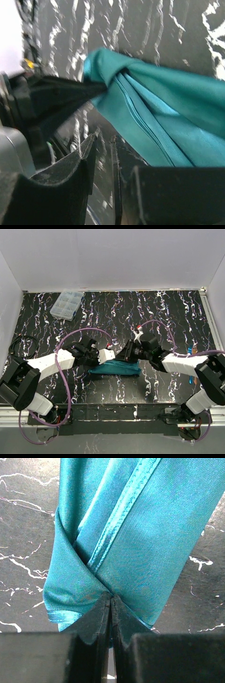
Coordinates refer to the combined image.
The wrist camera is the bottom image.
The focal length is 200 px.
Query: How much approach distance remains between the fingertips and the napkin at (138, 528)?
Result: 0.6 in.
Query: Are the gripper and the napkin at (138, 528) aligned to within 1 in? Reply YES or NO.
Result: NO.
